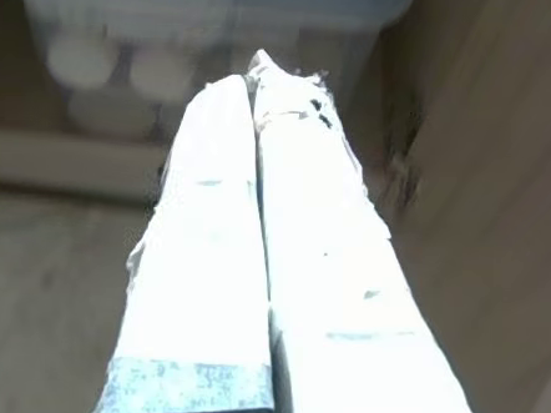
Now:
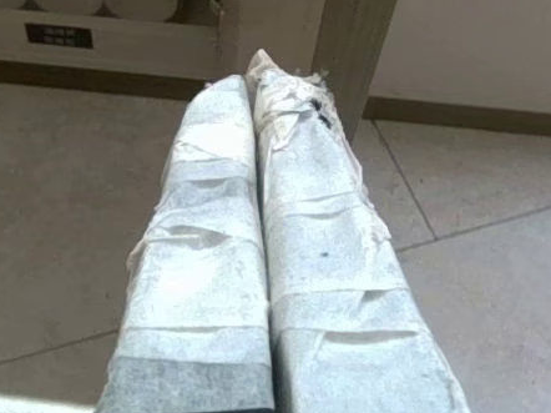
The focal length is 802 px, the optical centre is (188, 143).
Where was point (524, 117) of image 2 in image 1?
out of view
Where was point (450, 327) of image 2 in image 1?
out of view
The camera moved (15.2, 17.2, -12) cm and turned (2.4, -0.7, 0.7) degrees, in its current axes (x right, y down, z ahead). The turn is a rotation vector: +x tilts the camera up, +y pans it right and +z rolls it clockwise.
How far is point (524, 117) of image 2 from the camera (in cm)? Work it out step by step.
Same point in image 1: out of view, so can't triangulate
Depth by eye ~ 86.9 cm
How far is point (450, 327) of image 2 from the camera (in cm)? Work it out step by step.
Same point in image 1: out of view, so can't triangulate
Depth by eye ~ 76.7 cm
